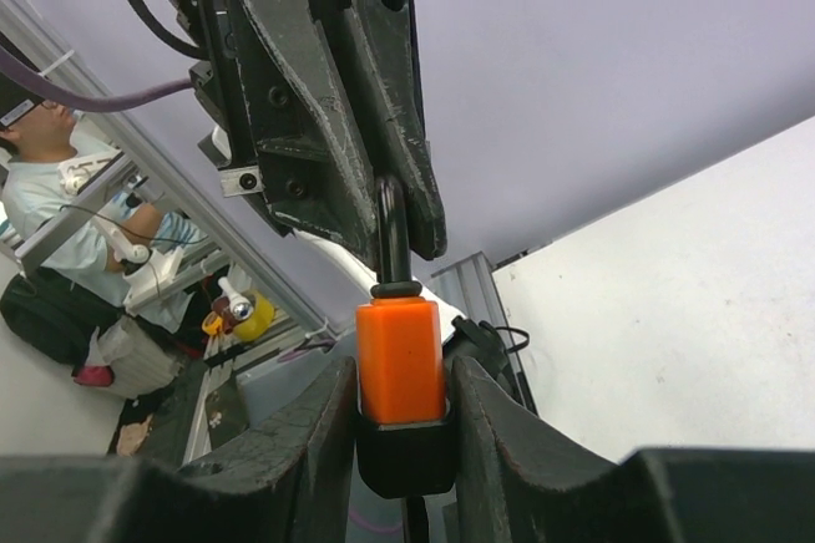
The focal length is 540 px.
Grasp planning: width of the orange lock? No need to be exact.
Answer:
19 millimetres
What is the depth value of the orange lock? No need to be exact.
Answer:
120 millimetres
Whats the length of the orange lock
No need to be exact.
Answer:
27 millimetres
